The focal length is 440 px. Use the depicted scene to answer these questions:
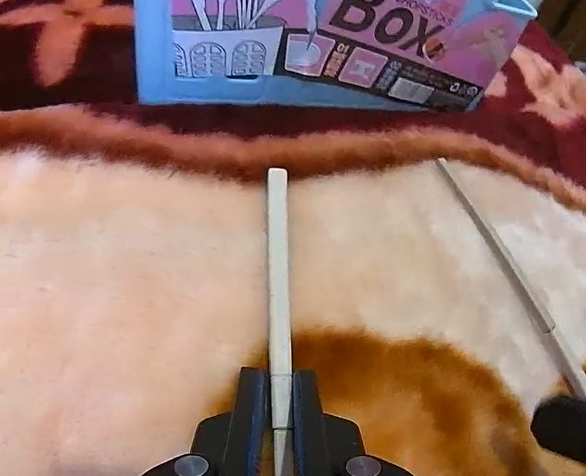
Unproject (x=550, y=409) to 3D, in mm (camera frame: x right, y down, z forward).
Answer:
(74, 47, 103)

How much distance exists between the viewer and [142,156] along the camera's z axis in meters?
0.16

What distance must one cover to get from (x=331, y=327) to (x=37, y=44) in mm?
203

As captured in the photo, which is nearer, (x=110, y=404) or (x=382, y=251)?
(x=110, y=404)

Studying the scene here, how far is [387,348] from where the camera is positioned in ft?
0.45

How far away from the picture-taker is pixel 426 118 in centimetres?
21.1

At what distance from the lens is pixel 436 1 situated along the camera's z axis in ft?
0.52

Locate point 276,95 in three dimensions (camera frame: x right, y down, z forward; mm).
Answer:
(-7, -63, 187)

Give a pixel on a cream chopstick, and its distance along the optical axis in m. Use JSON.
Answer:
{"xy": [279, 279], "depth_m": 0.137}

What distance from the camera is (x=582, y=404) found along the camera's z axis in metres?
0.10

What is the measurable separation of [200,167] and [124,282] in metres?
0.05

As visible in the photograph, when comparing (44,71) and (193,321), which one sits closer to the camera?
(193,321)

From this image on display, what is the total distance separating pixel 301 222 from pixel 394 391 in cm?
6.6

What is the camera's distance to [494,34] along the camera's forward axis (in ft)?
0.59

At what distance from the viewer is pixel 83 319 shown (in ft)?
0.39

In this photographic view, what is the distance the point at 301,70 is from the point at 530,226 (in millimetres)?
125

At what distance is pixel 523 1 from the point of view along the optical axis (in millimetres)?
186
